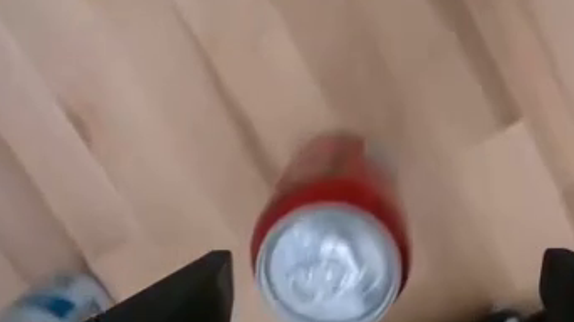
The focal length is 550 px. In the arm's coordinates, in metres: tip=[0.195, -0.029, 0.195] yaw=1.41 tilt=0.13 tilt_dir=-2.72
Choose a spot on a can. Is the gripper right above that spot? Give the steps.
Can: at (331, 249)
Going straight down, the gripper lands at: (391, 119)
Gap right in the picture ≈ -0.022 m
Gap up in the picture ≈ -0.030 m
Picture right, in the arm's axes = (cos(yaw), sin(yaw)) = (cos(1.41), sin(1.41)) = (0.160, 0.987)
Picture up, in the arm's axes = (-sin(yaw), cos(yaw)) = (-0.987, 0.160)
Move = gap right × picture right + gap up × picture up = -0.022 × (0.160, 0.987) + (-0.030) × (-0.987, 0.160) = (0.026, -0.027) m
Goal = tip + move = (0.195, -0.029) + (0.026, -0.027) = (0.221, -0.056) m
Length of the move = √(0.026² + (-0.027)²) = 0.037 m
Lined up (within 0.02 m)? 0.037 ≥ 0.02, so no
